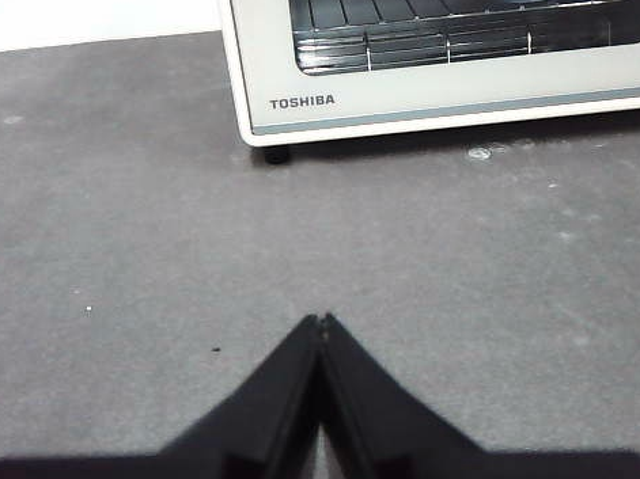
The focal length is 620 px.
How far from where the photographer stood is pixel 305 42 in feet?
1.254

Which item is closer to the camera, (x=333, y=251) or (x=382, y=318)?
(x=382, y=318)

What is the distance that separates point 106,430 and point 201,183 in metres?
0.198

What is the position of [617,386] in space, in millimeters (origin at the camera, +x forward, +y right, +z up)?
(256, 121, -60)

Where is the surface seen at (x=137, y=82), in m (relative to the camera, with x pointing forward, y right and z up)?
(0.593, -0.177, 0.153)

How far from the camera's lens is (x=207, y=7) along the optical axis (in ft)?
2.406

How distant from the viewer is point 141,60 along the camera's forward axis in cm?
64.5

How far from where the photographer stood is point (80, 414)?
0.266m

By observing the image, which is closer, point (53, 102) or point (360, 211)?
point (360, 211)

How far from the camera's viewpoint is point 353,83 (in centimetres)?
39.7

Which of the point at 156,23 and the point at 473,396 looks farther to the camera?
the point at 156,23

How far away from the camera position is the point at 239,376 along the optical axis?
27.5cm

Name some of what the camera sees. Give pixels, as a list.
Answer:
- wire rack [445, 21]
- oven [472, 6]

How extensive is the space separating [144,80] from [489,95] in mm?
347

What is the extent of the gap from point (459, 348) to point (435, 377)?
0.021 meters

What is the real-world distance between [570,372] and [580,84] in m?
0.214

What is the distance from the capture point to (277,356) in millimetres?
111

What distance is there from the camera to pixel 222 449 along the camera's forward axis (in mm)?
81
